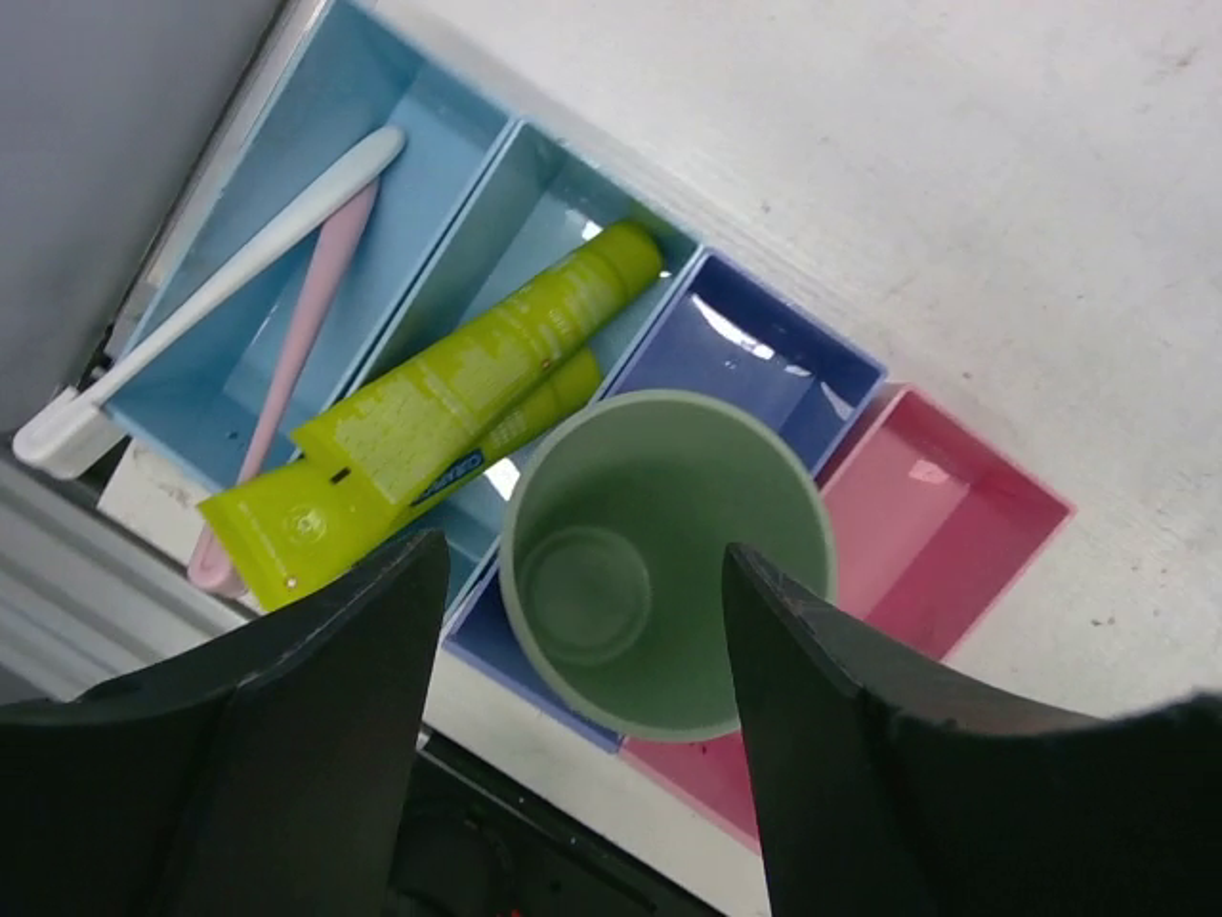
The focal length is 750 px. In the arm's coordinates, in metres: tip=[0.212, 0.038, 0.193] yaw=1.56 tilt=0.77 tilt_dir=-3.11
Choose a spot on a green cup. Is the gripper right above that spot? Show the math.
Green cup: at (631, 505)
Where the gripper would land: (608, 481)
Offset right in the image ≈ 0.007 m
Offset up in the image ≈ -0.012 m
Image right, in the arm's axes = (cos(yaw), sin(yaw)) = (cos(1.56), sin(1.56)) = (0.011, 1.000)
Image up, in the arm's axes = (-sin(yaw), cos(yaw)) = (-1.000, 0.011)
Move = offset right · image right + offset up · image up = 0.007 · (0.011, 1.000) + (-0.012) · (-1.000, 0.011) = (0.012, 0.007) m
New position = tip + move = (0.212, 0.038) + (0.012, 0.007) = (0.224, 0.045) m
Distance to move = √(0.012² + 0.007²) = 0.014 m
Lined up (within 0.02 m)? 0.014 < 0.02, so yes
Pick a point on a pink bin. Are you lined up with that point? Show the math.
Pink bin: at (940, 520)
Where the gripper would land: (608, 481)
Offset right in the image ≈ 0.139 m
Offset up in the image ≈ -0.024 m
Image right, in the arm's axes = (cos(yaw), sin(yaw)) = (cos(1.56), sin(1.56)) = (0.011, 1.000)
Image up, in the arm's axes = (-sin(yaw), cos(yaw)) = (-1.000, 0.011)
Move = offset right · image right + offset up · image up = 0.139 · (0.011, 1.000) + (-0.024) · (-1.000, 0.011) = (0.026, 0.139) m
New position = tip + move = (0.212, 0.038) + (0.026, 0.139) = (0.238, 0.177) m
Distance to move = √(0.026² + 0.139²) = 0.141 m
Lined up (within 0.02 m)? 0.141 ≥ 0.02, so no
